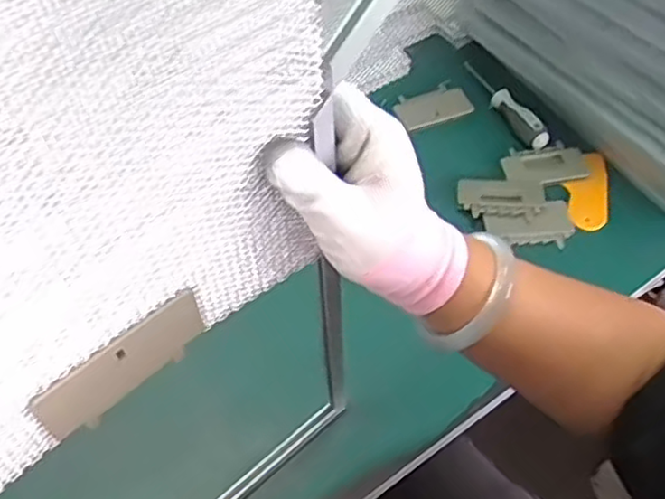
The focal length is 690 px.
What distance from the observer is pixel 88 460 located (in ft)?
1.763

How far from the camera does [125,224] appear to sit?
0.277 m

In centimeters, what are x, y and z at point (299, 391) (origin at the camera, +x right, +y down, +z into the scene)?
(-2.7, 11.5, 56.0)

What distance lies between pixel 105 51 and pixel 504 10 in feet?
1.787

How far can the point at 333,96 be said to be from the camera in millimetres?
314

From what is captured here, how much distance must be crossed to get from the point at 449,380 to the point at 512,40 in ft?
1.178

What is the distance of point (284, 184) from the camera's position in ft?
1.013

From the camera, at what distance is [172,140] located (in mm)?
270

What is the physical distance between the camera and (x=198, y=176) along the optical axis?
0.291 meters

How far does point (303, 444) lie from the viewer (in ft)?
1.846

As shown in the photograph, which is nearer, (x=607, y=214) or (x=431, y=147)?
(x=607, y=214)

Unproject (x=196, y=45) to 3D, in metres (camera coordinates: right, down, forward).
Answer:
(-0.048, -0.073, 0.248)

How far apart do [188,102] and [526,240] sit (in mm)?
471

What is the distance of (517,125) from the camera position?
74.7 cm

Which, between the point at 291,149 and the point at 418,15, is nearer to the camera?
the point at 291,149

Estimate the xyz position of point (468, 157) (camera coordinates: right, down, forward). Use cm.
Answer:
(14.9, -10.0, 74.9)

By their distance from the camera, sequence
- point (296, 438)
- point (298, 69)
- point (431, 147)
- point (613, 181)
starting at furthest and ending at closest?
point (431, 147) > point (613, 181) > point (296, 438) > point (298, 69)

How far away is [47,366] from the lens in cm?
29.4

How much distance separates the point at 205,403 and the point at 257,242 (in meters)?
0.248

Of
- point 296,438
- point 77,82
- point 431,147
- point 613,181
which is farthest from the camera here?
point 431,147

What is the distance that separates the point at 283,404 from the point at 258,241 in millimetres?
246

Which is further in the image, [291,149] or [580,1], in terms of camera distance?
[580,1]

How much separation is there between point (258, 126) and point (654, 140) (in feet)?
1.535
